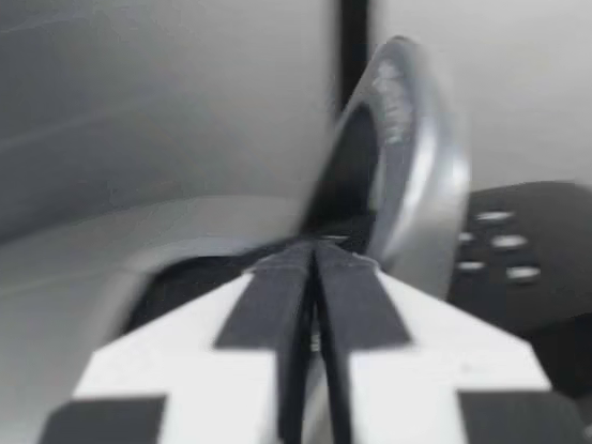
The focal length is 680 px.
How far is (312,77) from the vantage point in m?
0.396

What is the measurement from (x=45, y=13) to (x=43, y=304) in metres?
0.128

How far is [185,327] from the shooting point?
0.253 ft

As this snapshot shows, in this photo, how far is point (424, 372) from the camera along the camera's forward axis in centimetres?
6.4

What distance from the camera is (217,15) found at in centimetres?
34.6

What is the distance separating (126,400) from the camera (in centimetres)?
6.1

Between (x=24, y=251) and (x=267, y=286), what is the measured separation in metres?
0.246

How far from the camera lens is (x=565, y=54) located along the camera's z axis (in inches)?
21.73

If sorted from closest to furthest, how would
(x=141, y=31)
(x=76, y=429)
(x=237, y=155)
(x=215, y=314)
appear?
(x=76, y=429)
(x=215, y=314)
(x=141, y=31)
(x=237, y=155)

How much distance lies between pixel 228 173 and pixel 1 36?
142 mm

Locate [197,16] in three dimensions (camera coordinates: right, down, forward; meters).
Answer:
(-0.048, -0.102, 0.339)

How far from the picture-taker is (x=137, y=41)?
328 millimetres

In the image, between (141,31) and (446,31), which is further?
(446,31)

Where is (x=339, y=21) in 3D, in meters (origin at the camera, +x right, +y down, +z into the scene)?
(0.025, -0.114, 0.388)

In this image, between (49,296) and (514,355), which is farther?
(49,296)

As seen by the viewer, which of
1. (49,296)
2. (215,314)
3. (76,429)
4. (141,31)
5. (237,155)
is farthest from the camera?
(237,155)

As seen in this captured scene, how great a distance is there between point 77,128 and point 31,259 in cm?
6.8

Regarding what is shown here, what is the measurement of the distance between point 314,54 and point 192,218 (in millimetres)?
137

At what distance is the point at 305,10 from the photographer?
37.5 cm

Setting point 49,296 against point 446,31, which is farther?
point 446,31

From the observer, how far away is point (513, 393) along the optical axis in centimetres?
6.0

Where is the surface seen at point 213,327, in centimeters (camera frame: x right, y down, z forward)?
(-0.9, 1.2, 7.7)

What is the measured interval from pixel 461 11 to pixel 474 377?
436 mm
